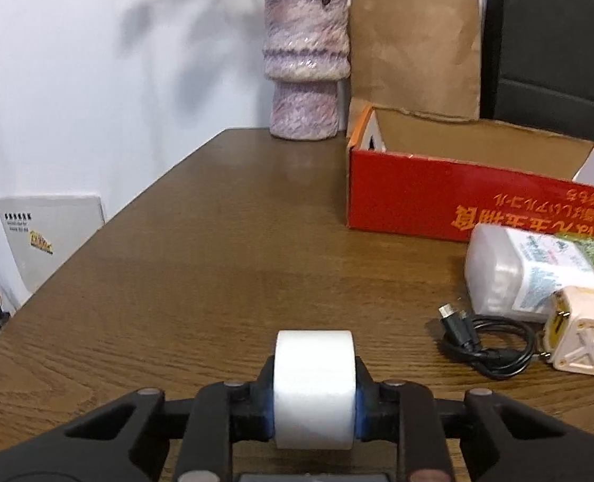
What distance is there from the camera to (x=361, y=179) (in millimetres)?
305

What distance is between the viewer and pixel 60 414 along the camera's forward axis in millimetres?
165

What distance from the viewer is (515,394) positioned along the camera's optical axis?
0.563 feet

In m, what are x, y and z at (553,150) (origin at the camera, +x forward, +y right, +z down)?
(0.445, 0.344, -0.130)

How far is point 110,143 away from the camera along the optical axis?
2.551ft

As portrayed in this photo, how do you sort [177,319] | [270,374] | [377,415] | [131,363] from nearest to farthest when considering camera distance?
[377,415] → [270,374] → [131,363] → [177,319]

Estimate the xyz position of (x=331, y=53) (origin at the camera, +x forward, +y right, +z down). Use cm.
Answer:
(52.4, 4.7, -27.2)

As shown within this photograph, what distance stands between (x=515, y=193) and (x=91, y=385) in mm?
320

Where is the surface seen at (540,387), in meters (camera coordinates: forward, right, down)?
(0.173, 0.131, 0.077)

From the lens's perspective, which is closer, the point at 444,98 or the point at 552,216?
the point at 552,216

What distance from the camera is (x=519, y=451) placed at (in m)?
0.058

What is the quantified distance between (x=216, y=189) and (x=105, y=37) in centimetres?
53.6

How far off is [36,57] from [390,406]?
0.990 m

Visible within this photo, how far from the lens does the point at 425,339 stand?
0.214 meters

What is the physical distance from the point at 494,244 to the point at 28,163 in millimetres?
1040

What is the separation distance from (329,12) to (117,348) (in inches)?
19.74

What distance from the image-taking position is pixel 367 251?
0.301m

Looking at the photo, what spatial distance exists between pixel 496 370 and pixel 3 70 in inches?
44.06

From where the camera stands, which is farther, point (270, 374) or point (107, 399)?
point (107, 399)

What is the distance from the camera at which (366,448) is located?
0.154 m

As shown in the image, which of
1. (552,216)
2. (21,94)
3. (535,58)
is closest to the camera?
(552,216)

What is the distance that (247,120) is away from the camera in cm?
70.9

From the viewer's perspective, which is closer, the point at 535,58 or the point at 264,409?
the point at 264,409
